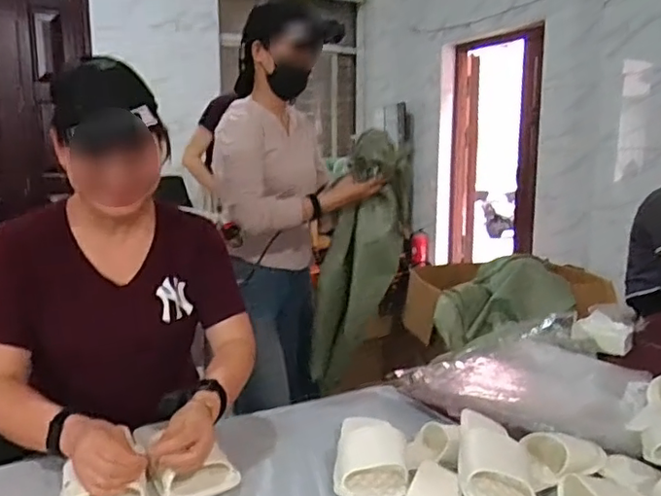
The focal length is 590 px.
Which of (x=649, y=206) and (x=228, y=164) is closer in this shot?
(x=228, y=164)

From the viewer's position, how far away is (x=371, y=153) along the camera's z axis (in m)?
1.422

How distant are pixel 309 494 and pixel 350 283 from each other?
815mm

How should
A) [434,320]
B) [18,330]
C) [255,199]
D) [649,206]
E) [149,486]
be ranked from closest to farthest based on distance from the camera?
[149,486] < [18,330] < [255,199] < [434,320] < [649,206]

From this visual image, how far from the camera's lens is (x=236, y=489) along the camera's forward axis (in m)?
0.880

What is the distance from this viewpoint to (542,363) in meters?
1.371

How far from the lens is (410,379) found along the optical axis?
1.324 meters

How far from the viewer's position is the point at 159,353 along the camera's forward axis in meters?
1.104

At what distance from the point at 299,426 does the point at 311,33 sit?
3.274 ft

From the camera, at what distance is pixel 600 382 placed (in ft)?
4.148

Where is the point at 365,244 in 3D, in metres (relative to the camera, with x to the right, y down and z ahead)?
(0.095, -0.009, 1.620)

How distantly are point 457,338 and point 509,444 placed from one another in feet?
4.029

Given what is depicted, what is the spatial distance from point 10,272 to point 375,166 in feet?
2.630

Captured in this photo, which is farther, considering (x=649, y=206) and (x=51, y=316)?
(x=649, y=206)

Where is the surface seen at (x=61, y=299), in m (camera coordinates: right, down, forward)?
(-0.467, 0.089, 1.060)

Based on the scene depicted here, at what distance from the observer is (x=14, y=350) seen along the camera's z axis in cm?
96.2

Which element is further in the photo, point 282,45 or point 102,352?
point 282,45

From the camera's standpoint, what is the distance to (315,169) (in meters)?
1.817

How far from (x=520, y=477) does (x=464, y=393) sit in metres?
0.335

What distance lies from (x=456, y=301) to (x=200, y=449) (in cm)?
143.3

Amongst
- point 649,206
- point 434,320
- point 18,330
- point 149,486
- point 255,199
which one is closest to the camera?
point 149,486

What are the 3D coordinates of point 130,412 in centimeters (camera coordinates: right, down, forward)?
(-35.4, 29.3, 107.5)

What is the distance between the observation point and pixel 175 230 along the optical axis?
3.752 ft
